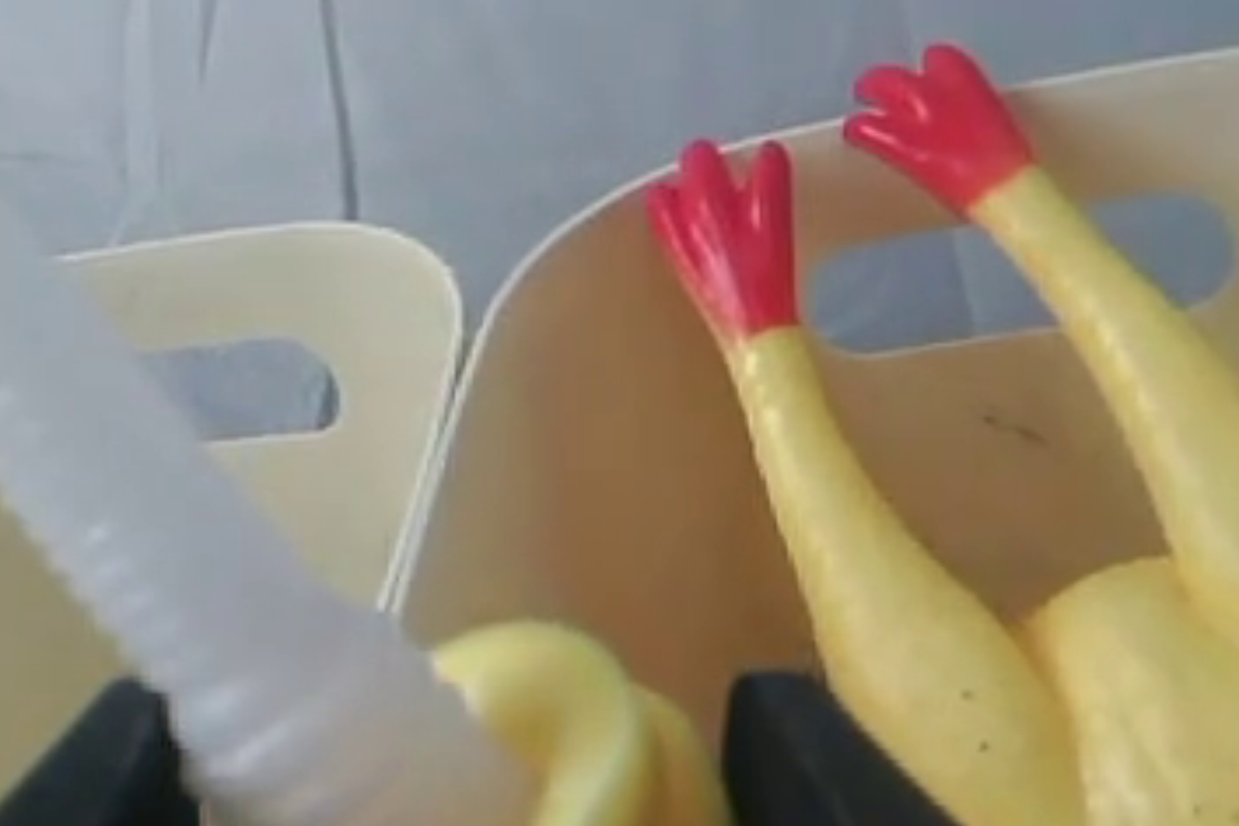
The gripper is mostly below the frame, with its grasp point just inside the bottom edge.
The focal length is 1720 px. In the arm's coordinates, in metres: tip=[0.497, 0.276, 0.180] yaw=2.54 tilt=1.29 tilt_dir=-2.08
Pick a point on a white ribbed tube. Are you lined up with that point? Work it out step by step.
White ribbed tube: pixel (8, 418)
Going straight down, the gripper lands at: (451, 797)
Error right in the picture ≈ -0.015 m
Error up in the picture ≈ 0.001 m
Picture right, in the arm's axes = (cos(yaw), sin(yaw)) = (cos(2.54), sin(2.54)) = (-0.824, 0.566)
Picture up, in the arm's axes = (-sin(yaw), cos(yaw)) = (-0.566, -0.824)
Move = error right × picture right + error up × picture up = -0.015 × (-0.824, 0.566) + 0.001 × (-0.566, -0.824) = (0.012, -0.009) m
Goal = tip + move = (0.497, 0.276) + (0.012, -0.009) = (0.509, 0.267) m
Distance to move = √(0.012² + (-0.009)²) = 0.015 m
Lined up (within 0.02 m)? 0.015 < 0.02, so yes
